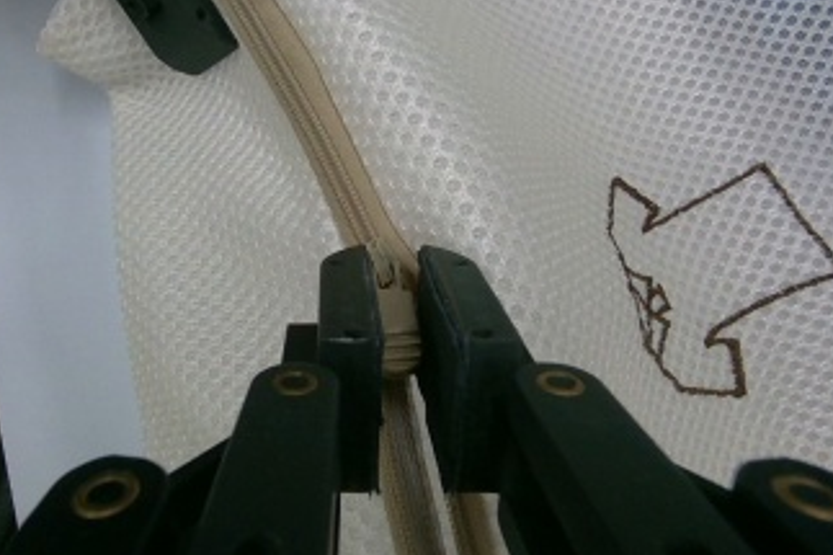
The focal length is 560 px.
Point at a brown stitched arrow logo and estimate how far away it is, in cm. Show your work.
Location: (738, 236)
Opposite edges: (638, 318), (793, 199)
Size in the image = √((793 − 638)² + (318 − 199)²) = 195 px
Physical size ≈ 5.4 cm
Distance from the camera = focal length × physical size / size in the image = 560 × 5.4 / 195 = 15.5 cm
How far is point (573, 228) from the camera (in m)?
0.149
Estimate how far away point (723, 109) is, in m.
0.160
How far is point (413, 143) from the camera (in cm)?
9.9
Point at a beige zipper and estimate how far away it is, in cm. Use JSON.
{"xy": [266, 34], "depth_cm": 11.5}
